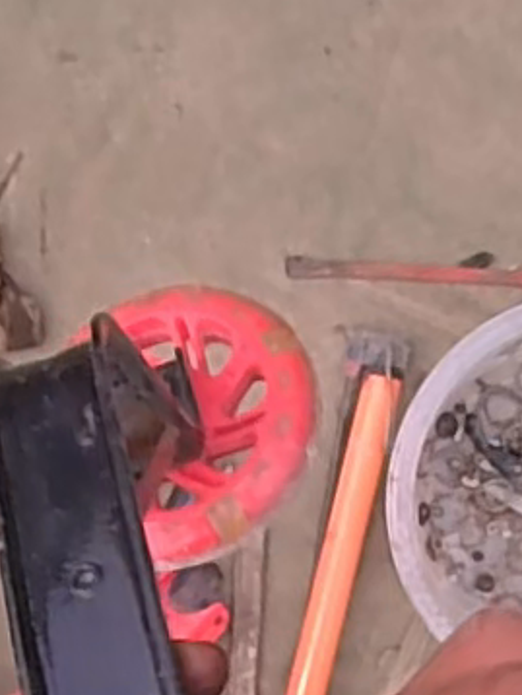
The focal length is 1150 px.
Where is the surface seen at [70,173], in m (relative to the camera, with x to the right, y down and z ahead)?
(-0.167, -0.151, 1.029)

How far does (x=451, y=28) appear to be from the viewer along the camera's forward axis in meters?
1.091

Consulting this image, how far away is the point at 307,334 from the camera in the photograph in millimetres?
1065

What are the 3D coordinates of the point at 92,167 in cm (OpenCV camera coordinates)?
(-14.9, -15.7, 103.3)

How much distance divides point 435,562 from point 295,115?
1.410ft

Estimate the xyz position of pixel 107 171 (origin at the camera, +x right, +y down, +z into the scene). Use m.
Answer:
(-0.135, -0.154, 1.034)

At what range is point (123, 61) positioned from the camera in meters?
1.036

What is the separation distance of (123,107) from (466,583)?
0.536m

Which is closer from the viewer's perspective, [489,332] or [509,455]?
[489,332]

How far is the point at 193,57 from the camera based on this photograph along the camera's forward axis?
1.047 metres

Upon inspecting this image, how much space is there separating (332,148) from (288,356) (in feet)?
2.232

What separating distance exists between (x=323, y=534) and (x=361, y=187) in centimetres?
32.0

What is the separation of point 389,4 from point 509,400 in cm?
37.8

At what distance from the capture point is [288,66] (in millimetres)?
1064

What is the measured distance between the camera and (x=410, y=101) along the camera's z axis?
108.2 centimetres

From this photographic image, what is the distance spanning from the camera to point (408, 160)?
107.6 centimetres

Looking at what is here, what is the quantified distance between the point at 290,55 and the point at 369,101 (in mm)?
83

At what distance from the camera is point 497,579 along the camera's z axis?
1.083 m

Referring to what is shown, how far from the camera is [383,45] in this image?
108.2 centimetres
